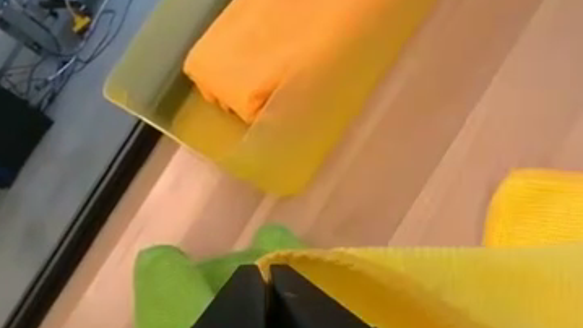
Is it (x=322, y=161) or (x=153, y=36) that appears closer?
(x=322, y=161)

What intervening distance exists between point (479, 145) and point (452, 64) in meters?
0.06

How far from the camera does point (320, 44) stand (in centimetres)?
34.0

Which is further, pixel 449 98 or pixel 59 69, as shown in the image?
pixel 59 69

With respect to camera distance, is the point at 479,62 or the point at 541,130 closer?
the point at 541,130

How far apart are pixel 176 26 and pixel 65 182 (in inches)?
80.95

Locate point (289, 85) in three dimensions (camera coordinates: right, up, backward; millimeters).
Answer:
(-2, 45, -314)

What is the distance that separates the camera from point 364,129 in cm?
32.2

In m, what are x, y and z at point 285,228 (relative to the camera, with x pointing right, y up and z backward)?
(-0.005, -0.038, -0.315)

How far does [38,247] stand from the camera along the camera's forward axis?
2.12 metres

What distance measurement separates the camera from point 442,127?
294 millimetres

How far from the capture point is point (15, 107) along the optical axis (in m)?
2.52

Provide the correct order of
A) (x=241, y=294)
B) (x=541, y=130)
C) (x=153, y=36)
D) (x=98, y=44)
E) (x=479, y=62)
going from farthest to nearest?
(x=98, y=44) > (x=153, y=36) > (x=479, y=62) > (x=541, y=130) > (x=241, y=294)

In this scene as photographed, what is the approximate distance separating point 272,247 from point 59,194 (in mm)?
2188

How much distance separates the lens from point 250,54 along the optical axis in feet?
1.21

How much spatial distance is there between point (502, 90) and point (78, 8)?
127.24 inches

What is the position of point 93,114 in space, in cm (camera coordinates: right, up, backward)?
(-94.8, 23.9, -242.3)

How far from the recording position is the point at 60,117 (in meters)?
2.61

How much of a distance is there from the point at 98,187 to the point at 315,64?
21.5cm

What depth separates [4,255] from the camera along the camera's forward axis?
7.360 ft

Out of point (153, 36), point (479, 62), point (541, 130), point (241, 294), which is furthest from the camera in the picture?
point (153, 36)

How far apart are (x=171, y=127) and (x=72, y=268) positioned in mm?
144

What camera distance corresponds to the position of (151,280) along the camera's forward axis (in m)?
0.33
